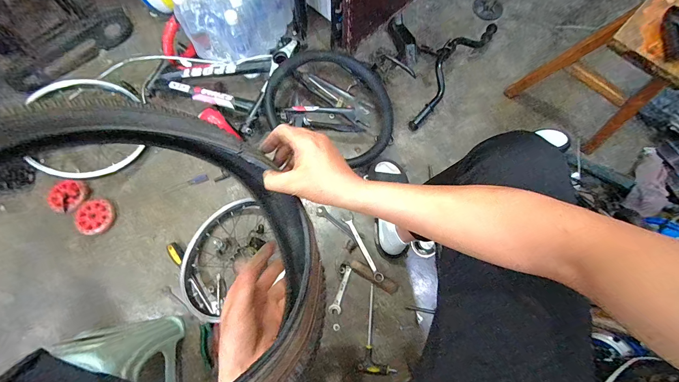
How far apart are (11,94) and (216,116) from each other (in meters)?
0.69

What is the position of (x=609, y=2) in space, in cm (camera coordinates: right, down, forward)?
(95.4, -66.7, 106.0)

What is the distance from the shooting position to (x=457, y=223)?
12.55 inches

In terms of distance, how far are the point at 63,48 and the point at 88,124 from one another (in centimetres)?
102.8

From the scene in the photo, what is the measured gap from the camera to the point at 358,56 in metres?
1.01

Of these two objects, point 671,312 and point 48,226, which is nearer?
point 671,312

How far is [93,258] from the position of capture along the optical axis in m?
0.81

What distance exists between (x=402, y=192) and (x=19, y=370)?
698mm

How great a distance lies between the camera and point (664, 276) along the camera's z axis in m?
0.21

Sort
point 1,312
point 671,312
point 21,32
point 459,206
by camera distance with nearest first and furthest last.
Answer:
point 671,312 < point 459,206 < point 1,312 < point 21,32

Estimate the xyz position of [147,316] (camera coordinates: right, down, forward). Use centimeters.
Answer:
(-50.1, 32.6, 78.1)

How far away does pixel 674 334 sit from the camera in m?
0.20

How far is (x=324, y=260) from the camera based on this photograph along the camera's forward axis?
2.674 ft

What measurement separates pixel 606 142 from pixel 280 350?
1.08 m

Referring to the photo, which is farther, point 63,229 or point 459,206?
point 63,229

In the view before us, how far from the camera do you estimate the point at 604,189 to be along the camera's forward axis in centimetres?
90.4

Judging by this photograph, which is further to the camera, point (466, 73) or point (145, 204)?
point (466, 73)

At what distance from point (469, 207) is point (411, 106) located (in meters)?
0.73

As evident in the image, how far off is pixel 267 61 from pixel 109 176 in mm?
567

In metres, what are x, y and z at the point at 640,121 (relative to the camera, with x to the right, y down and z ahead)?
(0.946, -0.219, 0.943)

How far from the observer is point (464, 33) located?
1.04 meters

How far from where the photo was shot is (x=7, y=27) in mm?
969

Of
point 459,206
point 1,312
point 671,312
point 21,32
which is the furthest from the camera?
point 21,32
